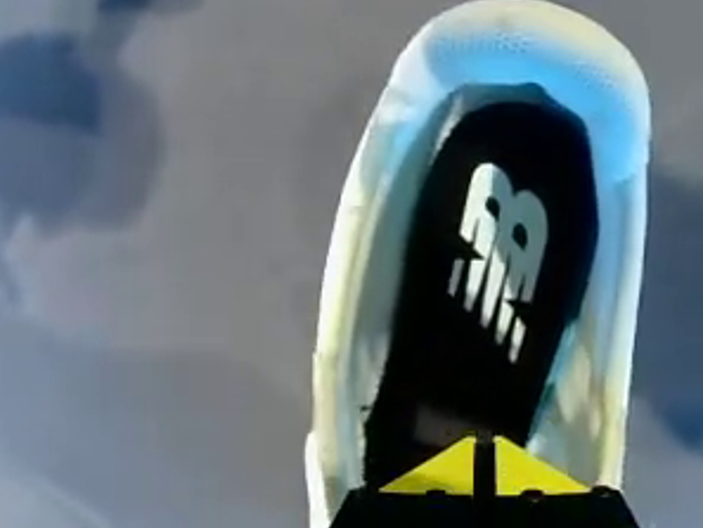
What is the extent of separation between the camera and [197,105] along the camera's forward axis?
0.206 meters

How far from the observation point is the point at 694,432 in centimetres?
18.3

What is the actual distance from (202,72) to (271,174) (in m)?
0.058

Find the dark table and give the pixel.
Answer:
(124,266)

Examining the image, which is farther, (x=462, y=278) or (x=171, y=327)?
(x=171, y=327)

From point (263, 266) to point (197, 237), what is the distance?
3.4cm

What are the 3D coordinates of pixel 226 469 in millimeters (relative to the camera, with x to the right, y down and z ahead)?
(-70, 104, 238)

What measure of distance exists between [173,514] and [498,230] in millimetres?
245

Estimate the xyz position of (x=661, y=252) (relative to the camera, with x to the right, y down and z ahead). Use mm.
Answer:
(124, -5, 173)

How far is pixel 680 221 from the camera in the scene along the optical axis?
0.169 meters

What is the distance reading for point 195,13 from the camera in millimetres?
199

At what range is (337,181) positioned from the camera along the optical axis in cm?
19.8

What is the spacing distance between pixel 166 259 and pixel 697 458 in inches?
10.58

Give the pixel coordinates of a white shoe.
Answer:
[502, 53]

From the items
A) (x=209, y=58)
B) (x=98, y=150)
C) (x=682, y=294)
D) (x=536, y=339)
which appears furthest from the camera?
(x=98, y=150)

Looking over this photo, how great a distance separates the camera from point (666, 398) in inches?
7.22

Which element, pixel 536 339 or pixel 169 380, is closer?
pixel 536 339

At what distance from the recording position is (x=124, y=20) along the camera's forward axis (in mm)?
208

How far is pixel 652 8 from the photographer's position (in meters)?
0.156
